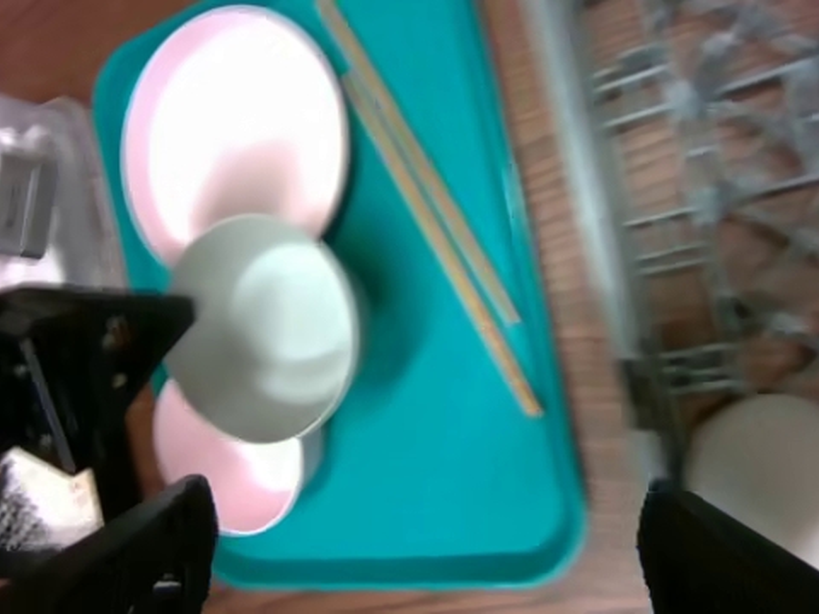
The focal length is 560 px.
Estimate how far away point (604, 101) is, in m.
0.289
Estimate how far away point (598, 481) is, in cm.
32.2
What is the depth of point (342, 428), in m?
0.380
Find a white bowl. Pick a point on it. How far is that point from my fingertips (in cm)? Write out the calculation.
Where the fingertips would meet: pixel (423, 507), depth ≈ 9.5 cm
White bowl: pixel (265, 355), depth ≈ 33.3 cm
Forward = object depth - fingertip depth = 33.3 - 9.5 = 23.8 cm
Right of the fingertips ≈ -9.6 cm
Down from the fingertips ≈ -0.4 cm
Total distance = √(forward² + right² + down²) = √(23.8² + (-9.6)² + (-0.4)²) = 25.7 cm
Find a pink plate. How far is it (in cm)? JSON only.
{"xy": [234, 128], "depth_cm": 38.7}
